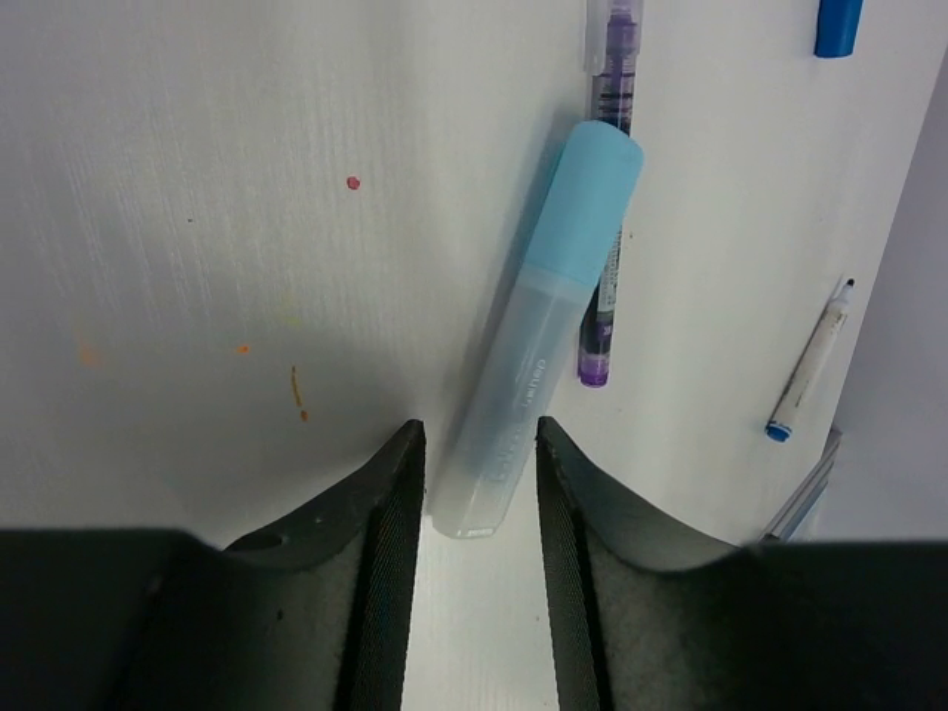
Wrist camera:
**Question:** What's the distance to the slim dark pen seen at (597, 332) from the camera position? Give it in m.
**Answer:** 0.189 m, roughly.

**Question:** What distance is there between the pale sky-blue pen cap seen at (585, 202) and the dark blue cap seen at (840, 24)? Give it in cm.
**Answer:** roughly 20.0 cm

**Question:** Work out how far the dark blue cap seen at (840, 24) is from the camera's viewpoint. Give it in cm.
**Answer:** I'd say 25.4 cm.

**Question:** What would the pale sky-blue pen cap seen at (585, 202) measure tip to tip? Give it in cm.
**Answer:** Probably 4.0 cm.

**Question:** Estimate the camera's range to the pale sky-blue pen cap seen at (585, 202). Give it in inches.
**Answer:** The pale sky-blue pen cap seen at (585, 202) sits about 5.9 in away.

